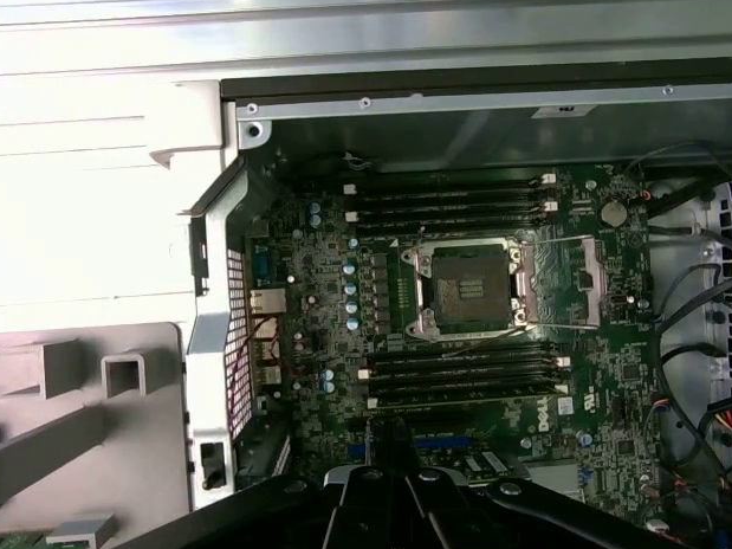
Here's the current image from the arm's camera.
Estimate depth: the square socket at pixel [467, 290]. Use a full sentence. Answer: Looking through the camera, the square socket at pixel [467, 290] is about 0.355 m away.
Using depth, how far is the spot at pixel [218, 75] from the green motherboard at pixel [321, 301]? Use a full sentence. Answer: The spot at pixel [218, 75] and the green motherboard at pixel [321, 301] are 0.199 m apart.
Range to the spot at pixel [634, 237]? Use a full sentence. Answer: In this image, the depth of the spot at pixel [634, 237] is roughly 0.364 m.
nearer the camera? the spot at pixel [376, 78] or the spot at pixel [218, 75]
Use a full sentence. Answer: Of the spot at pixel [376, 78] and the spot at pixel [218, 75], the shallower in depth is the spot at pixel [376, 78].
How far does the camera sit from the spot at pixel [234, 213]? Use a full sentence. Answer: From where the picture was taken, the spot at pixel [234, 213] is about 0.224 m away.
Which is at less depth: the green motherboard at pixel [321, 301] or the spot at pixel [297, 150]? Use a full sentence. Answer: Between the green motherboard at pixel [321, 301] and the spot at pixel [297, 150], the one that comes first in depth is the spot at pixel [297, 150].
